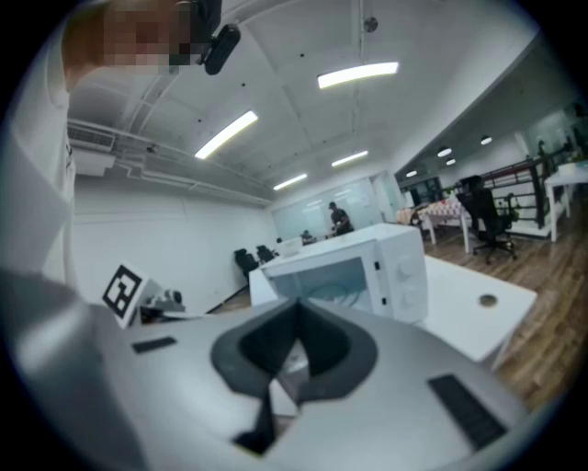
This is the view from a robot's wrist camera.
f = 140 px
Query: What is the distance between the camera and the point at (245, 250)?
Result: Its depth is about 3.36 m.
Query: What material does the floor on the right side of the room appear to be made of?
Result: Wood or wood-look planks
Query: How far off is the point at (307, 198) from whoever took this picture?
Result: The camera is 5.78 m from the point at (307, 198).
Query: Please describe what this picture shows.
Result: The picture shows a wide-angle view from a gripper facing a white microwave on a white table, in a bright room with office chairs, other tables and people in the background.
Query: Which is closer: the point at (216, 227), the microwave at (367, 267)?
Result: the microwave at (367, 267)
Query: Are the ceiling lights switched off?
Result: No, they are lit.
